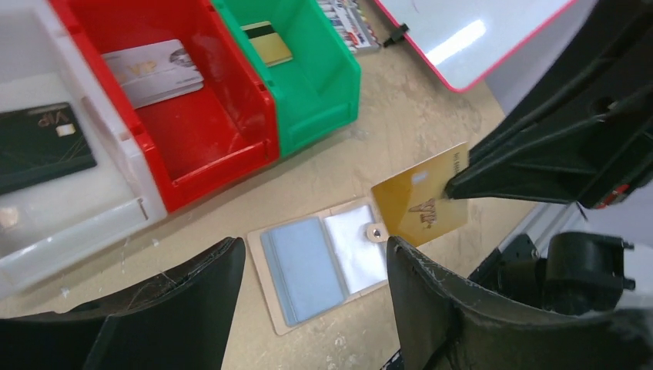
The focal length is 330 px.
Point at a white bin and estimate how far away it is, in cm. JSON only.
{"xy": [85, 204], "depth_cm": 27.7}
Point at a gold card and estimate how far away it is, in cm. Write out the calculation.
Position in the image: (266, 42)
Opposite edges: (254, 23), (281, 63)
Span in pixels = √((281 - 254)² + (63 - 23)²) = 48 px
True span ≈ 5.9 cm
Depth = focal length × true span / span in pixels = 330 × 5.9 / 48 = 40.6 cm
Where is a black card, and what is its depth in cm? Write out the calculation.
Position in the image: (39, 150)
Opposite edges: (27, 108), (48, 180)
Span in pixels = √((48 - 27)² + (180 - 108)²) = 75 px
True span ≈ 6.4 cm
Depth = focal length × true span / span in pixels = 330 × 6.4 / 75 = 28.2 cm
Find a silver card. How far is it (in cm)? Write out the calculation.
Position in the image: (155, 72)
Opposite edges: (146, 45), (162, 100)
Span in pixels = √((162 - 146)² + (100 - 45)²) = 57 px
True span ≈ 6.0 cm
Depth = focal length × true span / span in pixels = 330 × 6.0 / 57 = 34.7 cm
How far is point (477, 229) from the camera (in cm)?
49.6
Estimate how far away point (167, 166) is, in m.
0.315
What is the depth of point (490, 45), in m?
0.487
